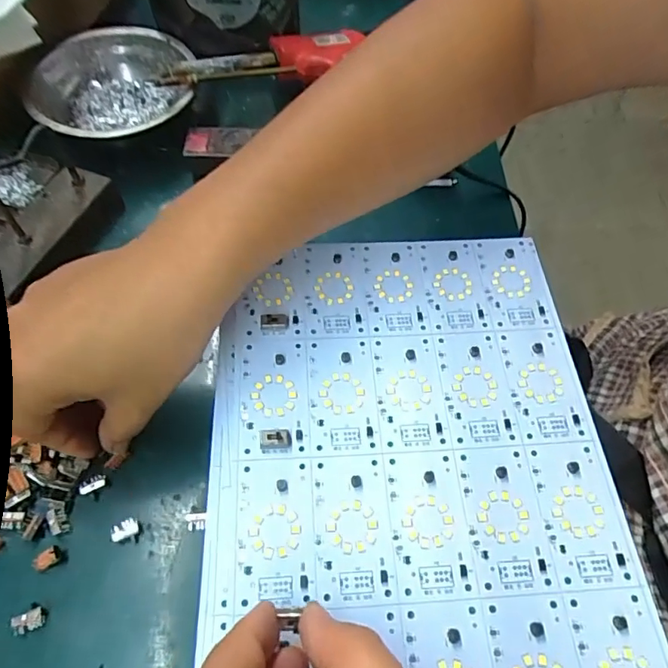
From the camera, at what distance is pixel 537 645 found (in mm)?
197

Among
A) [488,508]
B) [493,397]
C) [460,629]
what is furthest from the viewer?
[493,397]

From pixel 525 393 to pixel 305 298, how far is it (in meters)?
0.118

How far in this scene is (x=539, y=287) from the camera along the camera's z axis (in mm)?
279

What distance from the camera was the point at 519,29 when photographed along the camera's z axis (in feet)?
0.807

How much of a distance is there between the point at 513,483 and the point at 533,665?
0.067 m

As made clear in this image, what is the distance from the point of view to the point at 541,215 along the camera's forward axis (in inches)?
53.46

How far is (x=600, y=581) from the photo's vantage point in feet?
0.683

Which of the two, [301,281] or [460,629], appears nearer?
[460,629]

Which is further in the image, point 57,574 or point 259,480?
point 57,574

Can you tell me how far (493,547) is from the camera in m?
0.215

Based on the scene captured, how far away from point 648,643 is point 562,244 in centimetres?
136.1

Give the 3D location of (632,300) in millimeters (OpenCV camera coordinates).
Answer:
(843, -95, 1478)

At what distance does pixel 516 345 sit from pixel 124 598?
0.756 feet

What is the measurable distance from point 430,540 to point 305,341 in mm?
108

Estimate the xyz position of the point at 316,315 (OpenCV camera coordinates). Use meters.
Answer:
(-0.009, -0.009, 0.267)

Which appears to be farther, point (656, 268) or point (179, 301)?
point (656, 268)

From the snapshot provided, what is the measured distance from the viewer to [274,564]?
0.689ft

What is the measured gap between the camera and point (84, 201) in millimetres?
356

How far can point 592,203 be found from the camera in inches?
52.86

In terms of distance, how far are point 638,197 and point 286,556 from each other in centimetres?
144.3

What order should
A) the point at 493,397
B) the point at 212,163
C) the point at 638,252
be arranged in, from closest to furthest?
the point at 493,397, the point at 212,163, the point at 638,252

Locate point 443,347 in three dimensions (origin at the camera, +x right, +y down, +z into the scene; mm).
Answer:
(55, 7, 261)
